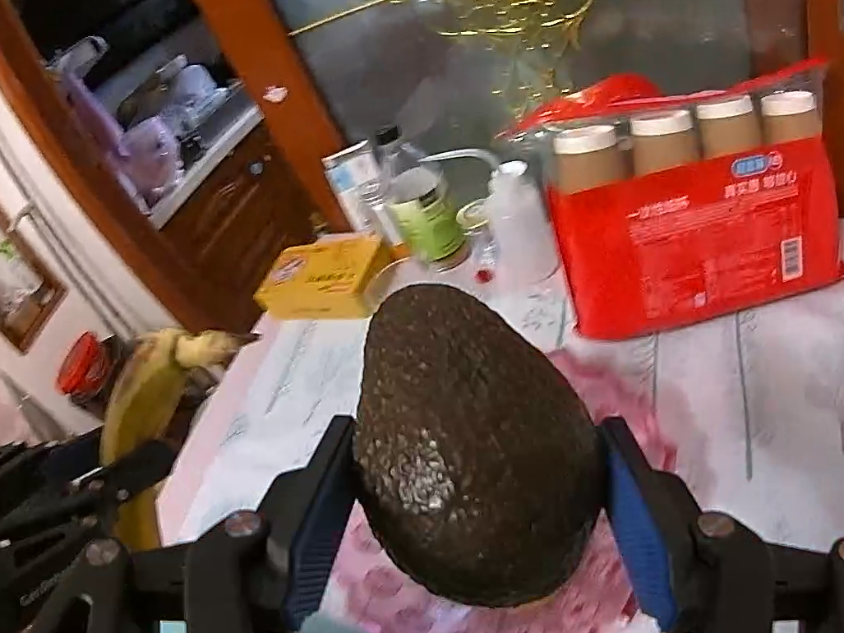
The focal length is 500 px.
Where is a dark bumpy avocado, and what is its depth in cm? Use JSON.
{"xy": [477, 456], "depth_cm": 9.4}
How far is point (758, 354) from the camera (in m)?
0.419
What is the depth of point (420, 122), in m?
0.632
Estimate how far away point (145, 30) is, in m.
1.496
